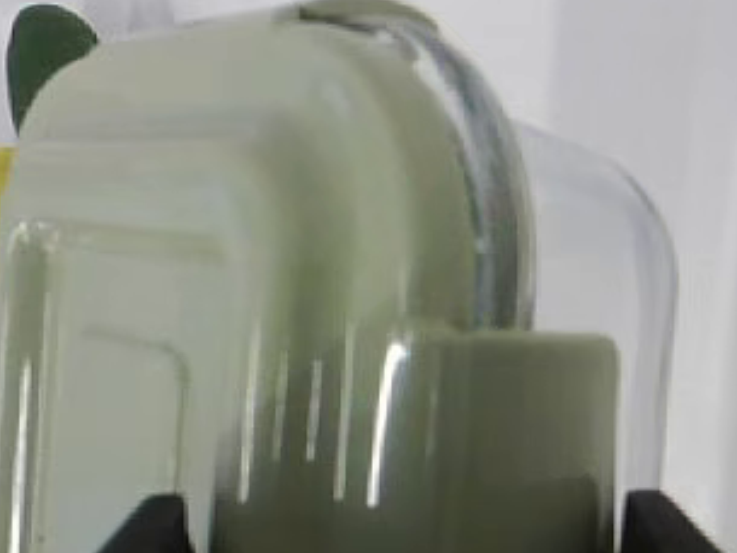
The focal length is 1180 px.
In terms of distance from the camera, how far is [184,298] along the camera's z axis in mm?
116

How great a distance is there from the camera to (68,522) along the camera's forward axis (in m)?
0.14

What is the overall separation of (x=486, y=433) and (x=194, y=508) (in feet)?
0.10

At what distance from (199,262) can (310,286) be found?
0.02m

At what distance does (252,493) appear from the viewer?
102 millimetres

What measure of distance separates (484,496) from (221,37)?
0.168ft

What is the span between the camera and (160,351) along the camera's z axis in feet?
0.39

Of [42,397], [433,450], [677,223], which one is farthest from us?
[677,223]

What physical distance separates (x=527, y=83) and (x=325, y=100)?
15.8 centimetres

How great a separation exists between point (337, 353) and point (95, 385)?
1.71 inches

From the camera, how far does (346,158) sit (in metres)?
0.10

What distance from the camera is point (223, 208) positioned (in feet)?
0.36

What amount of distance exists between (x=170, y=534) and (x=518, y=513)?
0.03 meters

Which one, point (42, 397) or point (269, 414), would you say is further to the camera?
point (42, 397)

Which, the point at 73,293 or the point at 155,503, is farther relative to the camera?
the point at 73,293

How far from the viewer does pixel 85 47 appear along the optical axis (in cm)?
36.6

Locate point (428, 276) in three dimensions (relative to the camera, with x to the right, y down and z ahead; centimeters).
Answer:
(0.5, 0.0, 9.6)

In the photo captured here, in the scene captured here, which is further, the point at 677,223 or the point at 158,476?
the point at 677,223

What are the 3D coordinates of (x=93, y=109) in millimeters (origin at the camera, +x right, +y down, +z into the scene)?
(-30, -18, 133)

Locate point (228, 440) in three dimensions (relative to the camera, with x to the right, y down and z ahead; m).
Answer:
(-0.012, 0.015, 0.106)

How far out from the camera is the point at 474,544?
96mm

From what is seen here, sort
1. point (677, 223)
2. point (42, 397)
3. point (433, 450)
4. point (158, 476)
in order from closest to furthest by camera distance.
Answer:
point (433, 450)
point (158, 476)
point (42, 397)
point (677, 223)

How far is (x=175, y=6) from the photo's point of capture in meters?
0.37
